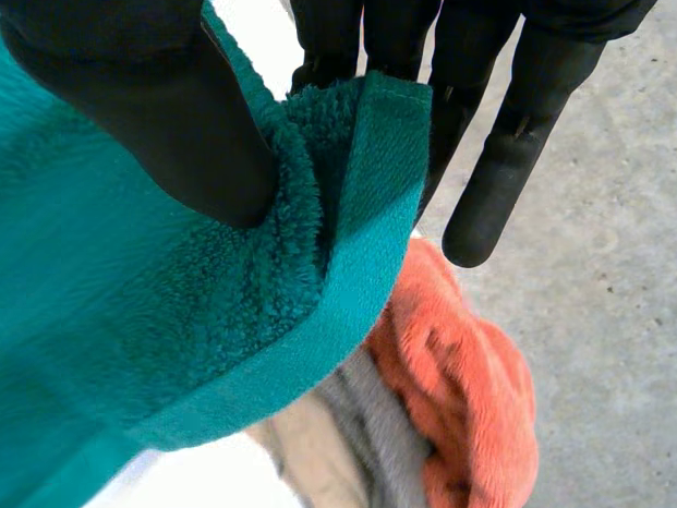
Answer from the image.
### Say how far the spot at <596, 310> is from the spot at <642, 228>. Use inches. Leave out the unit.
5.3

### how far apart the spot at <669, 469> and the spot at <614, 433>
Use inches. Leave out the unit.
3.4

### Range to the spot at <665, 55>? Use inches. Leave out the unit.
19.4

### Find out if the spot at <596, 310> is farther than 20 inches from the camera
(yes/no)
Yes

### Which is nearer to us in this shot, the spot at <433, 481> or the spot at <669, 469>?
spot at <433, 481>

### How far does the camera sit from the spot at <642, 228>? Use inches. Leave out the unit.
22.1

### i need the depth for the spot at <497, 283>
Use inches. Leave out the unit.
26.8

